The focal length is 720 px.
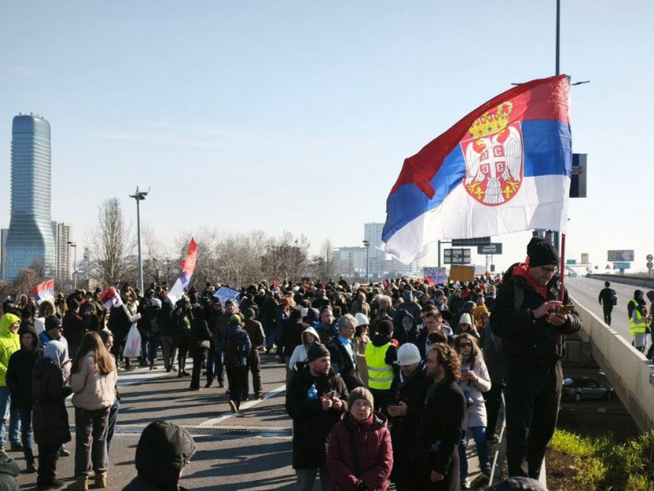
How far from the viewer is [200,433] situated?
11.4 meters

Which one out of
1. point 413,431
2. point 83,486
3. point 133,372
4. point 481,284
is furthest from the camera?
point 481,284

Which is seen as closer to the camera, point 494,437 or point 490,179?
point 490,179

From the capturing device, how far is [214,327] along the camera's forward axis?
16.9m

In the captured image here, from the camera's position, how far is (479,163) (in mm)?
7453

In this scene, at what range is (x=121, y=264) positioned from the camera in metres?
49.0

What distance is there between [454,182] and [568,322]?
2.77 metres

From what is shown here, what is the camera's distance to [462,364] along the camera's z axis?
8.58 metres

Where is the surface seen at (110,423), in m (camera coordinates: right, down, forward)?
(-2.68, 2.21, 8.91)

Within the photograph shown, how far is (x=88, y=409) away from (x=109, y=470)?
1314 millimetres

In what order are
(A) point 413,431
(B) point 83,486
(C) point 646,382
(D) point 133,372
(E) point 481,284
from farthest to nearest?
(E) point 481,284 → (D) point 133,372 → (C) point 646,382 → (B) point 83,486 → (A) point 413,431

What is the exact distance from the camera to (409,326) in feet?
43.4

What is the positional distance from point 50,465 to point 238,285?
68643 millimetres

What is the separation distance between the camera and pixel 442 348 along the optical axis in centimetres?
625

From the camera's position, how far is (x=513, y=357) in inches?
213

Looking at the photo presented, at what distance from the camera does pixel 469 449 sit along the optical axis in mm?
9820

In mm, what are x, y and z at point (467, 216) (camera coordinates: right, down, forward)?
(1456, -297, 7434)

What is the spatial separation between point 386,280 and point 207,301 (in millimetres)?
13437

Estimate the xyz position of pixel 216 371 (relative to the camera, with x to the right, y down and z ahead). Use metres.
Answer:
(-2.51, 2.88, 16.38)

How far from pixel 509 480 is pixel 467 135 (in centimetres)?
562

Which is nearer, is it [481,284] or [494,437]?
[494,437]

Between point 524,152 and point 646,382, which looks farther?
point 646,382

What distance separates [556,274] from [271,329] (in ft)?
54.9
